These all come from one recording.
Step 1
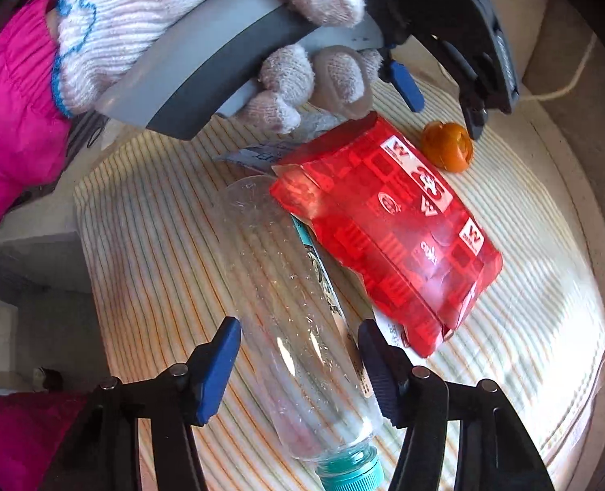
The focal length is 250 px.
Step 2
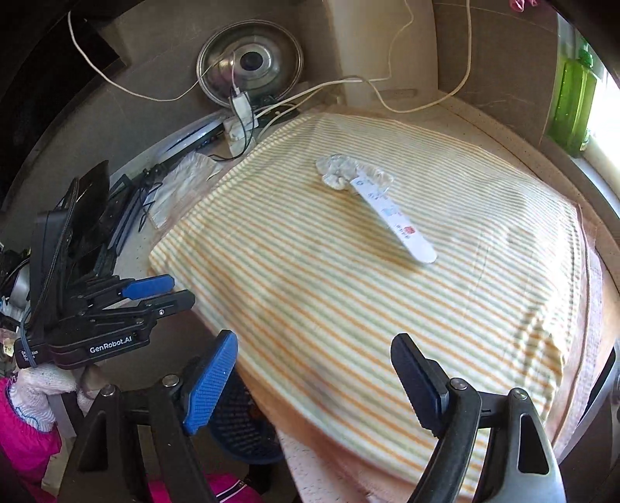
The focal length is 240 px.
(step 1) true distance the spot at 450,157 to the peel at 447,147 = 1 centimeter
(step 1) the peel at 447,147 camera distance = 18 centimeters
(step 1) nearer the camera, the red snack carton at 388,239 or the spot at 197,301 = the red snack carton at 388,239
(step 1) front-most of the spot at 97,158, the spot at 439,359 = the spot at 439,359
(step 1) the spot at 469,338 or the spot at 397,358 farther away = the spot at 469,338
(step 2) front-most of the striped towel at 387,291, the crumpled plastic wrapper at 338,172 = the striped towel
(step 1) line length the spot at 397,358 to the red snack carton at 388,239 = 6 centimeters
